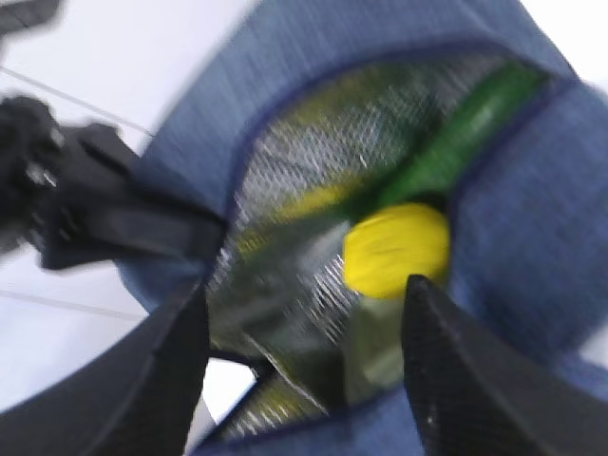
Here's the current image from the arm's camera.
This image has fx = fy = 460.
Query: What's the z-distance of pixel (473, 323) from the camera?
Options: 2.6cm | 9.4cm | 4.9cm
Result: 9.4cm
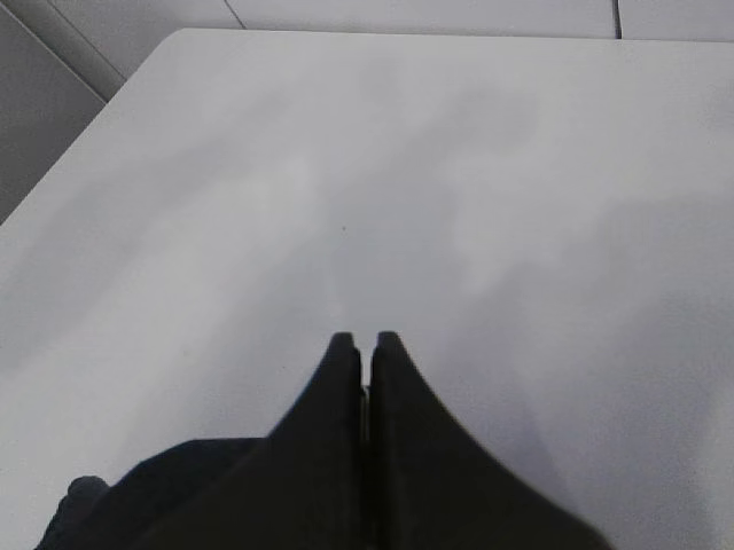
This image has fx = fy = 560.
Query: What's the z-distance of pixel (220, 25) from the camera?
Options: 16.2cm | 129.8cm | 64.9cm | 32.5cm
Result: 64.9cm
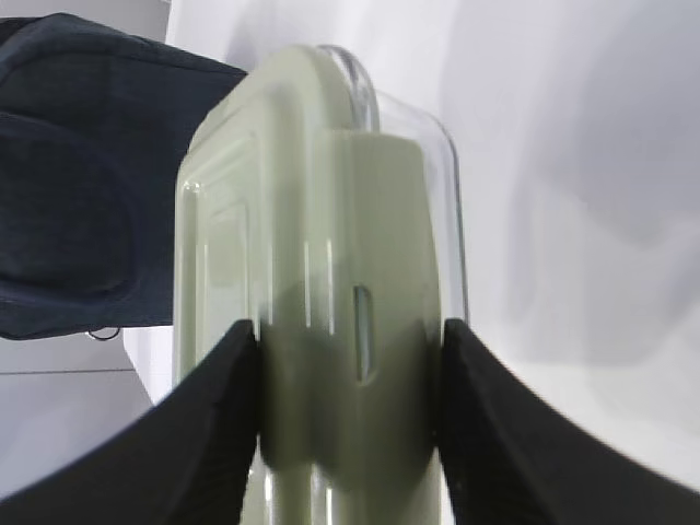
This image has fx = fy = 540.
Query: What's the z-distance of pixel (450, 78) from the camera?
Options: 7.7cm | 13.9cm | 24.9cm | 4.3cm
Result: 24.9cm
